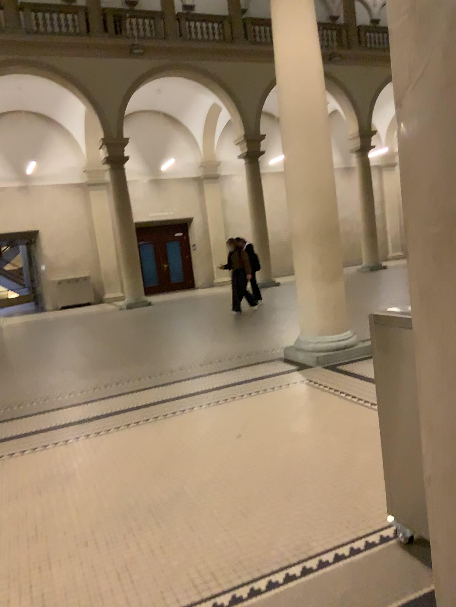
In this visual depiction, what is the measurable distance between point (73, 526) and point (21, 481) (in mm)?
855

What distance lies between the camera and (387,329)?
183 centimetres

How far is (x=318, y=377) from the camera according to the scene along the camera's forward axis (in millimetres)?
4930

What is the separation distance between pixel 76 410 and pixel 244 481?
228 centimetres

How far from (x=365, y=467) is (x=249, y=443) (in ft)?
2.85

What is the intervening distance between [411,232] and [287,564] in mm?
1526

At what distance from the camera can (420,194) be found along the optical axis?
127 centimetres

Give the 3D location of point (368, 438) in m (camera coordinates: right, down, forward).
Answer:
(0.93, 0.94, 3.34)

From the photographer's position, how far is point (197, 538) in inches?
94.6

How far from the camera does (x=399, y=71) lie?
1.29 meters

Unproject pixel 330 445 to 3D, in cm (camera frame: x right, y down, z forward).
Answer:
(68, 98, 331)

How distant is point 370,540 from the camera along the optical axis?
220 centimetres

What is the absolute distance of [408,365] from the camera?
147 cm

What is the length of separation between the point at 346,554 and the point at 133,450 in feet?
6.23

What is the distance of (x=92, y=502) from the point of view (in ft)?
9.49

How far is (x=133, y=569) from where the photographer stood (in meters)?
2.22

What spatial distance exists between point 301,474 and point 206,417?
4.45ft

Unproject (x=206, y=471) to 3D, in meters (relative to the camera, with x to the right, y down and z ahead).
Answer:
(-0.13, 1.09, 3.13)
